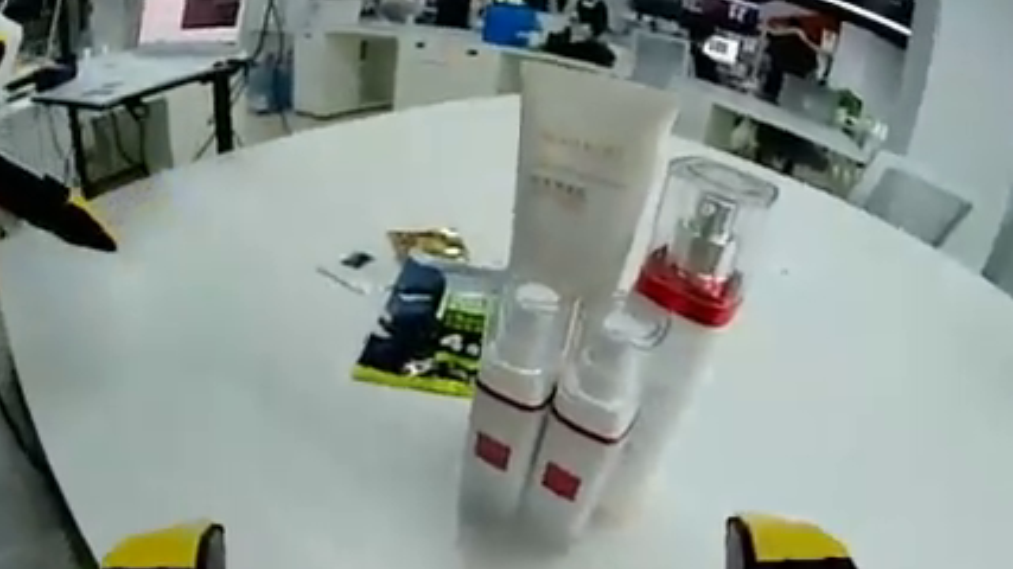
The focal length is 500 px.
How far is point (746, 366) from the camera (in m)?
0.34
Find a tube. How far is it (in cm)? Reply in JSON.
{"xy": [594, 129], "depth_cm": 17.2}
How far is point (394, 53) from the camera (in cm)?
325.5
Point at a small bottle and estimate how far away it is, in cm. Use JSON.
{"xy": [532, 318], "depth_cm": 16.4}
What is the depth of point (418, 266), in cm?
41.0
